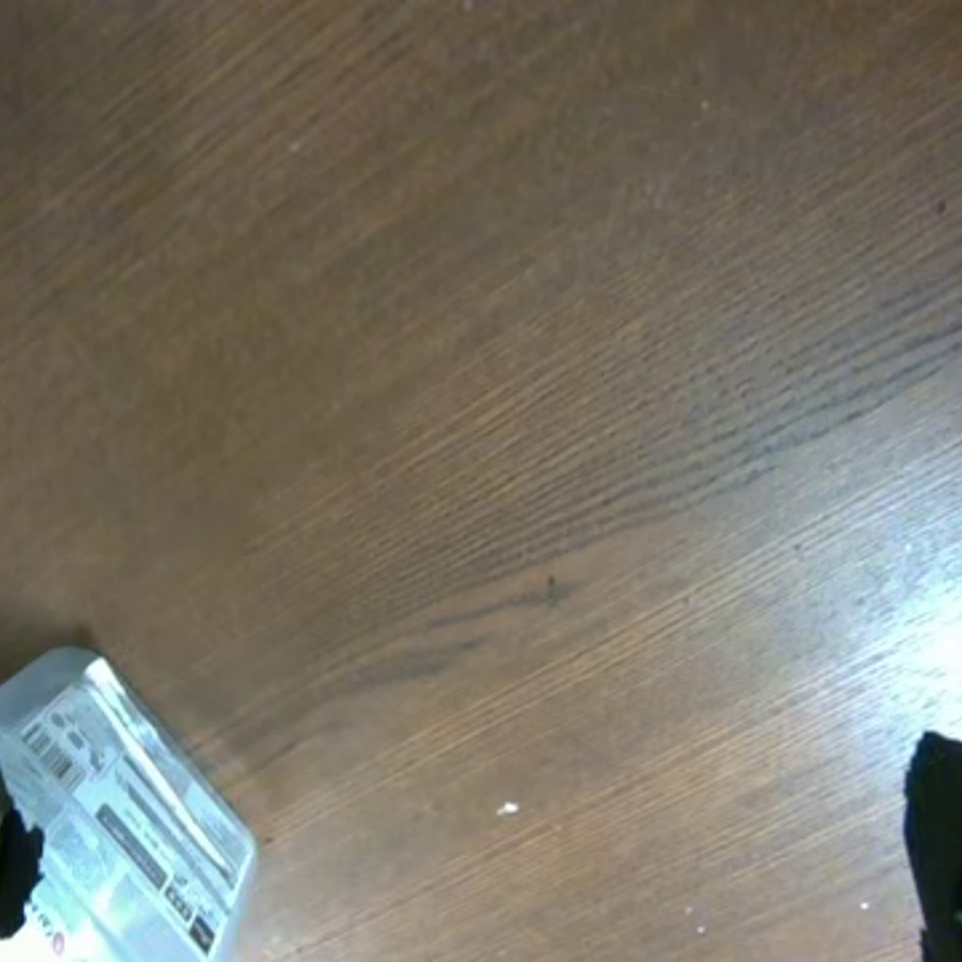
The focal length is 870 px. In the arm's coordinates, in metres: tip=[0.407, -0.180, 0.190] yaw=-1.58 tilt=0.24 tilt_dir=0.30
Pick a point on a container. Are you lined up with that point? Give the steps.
Container: pixel (150, 853)
Going straight down, the gripper lands at: (473, 464)
Error right in the picture: about -0.096 m
Error up in the picture: about -0.114 m
Picture right, in the arm's axes = (cos(yaw), sin(yaw)) = (cos(-1.58), sin(-1.58)) = (-0.009, -1.000)
Picture up, in the arm's axes = (-sin(yaw), cos(yaw)) = (1.000, -0.009)
Move = error right * picture right + error up * picture up = -0.096 * (-0.009, -1.000) + (-0.114) * (1.000, -0.009) = (-0.113, 0.097) m
Goal = tip + move = (0.407, -0.180) + (-0.113, 0.097) = (0.294, -0.083) m
Distance to move = sqrt((-0.113)^2 + 0.097^2) = 0.149 m
Lined up (within 0.02 m)? 0.149 >= 0.02, so no
